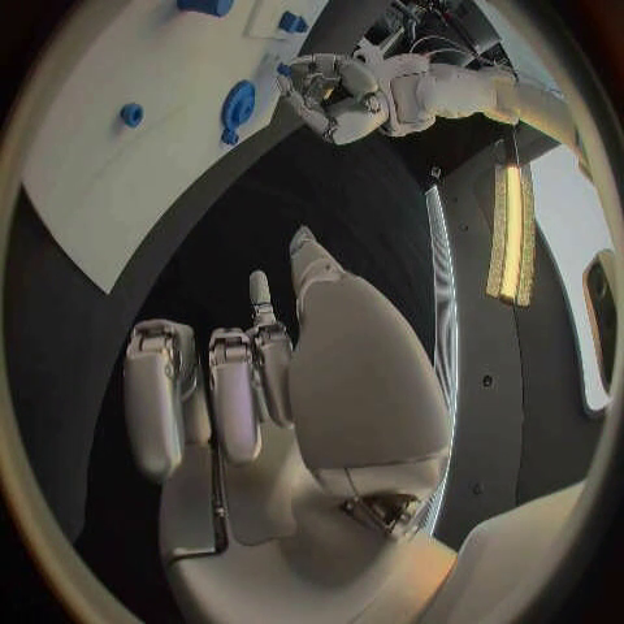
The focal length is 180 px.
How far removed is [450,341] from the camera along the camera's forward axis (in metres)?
1.460

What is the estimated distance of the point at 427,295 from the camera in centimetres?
167.7

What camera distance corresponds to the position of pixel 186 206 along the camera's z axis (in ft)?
0.710

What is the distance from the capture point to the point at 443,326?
1576mm

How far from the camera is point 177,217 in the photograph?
20.8cm

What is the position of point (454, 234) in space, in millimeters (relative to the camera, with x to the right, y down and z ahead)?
(1939, -810, 1734)

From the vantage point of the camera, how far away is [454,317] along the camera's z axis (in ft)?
4.903

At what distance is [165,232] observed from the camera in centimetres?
19.7

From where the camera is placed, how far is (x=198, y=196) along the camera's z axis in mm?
235

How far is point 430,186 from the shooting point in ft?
7.344

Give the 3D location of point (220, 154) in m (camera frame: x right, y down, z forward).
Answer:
(-0.138, -0.201, 0.215)

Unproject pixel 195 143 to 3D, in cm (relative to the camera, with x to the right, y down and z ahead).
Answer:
(-13.6, -16.4, 14.9)
